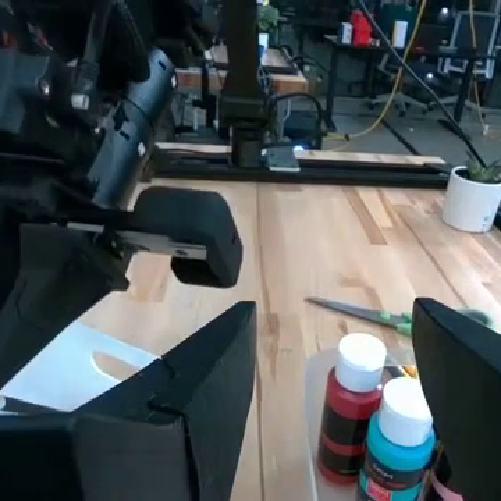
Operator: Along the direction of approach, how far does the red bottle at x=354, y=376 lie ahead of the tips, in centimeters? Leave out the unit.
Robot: 10.7
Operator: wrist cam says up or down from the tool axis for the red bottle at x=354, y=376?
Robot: down
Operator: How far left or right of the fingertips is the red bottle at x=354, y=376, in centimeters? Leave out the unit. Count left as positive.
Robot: -1.7
